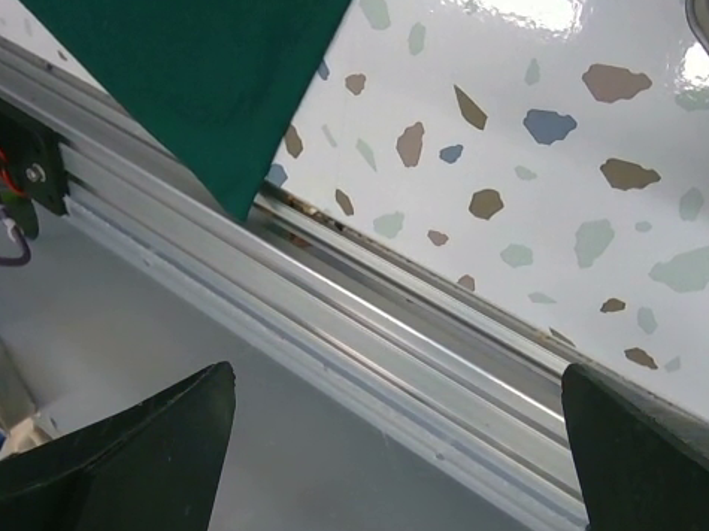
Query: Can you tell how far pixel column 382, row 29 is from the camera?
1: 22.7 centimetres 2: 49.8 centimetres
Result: 1
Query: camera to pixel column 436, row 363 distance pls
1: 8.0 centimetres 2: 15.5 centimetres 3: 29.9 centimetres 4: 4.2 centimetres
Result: 3
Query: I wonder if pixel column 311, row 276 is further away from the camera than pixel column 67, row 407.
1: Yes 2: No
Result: 2
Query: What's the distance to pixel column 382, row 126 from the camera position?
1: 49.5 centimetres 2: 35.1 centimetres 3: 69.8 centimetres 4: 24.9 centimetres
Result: 4
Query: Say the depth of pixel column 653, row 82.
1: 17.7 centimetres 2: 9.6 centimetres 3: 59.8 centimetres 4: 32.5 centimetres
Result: 1
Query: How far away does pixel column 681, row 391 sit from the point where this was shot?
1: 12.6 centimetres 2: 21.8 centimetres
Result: 2
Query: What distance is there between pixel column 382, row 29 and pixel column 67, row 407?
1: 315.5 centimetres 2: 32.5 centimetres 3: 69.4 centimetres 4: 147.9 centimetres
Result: 3
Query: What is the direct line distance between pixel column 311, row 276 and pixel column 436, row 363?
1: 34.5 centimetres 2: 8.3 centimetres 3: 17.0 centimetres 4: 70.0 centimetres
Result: 2
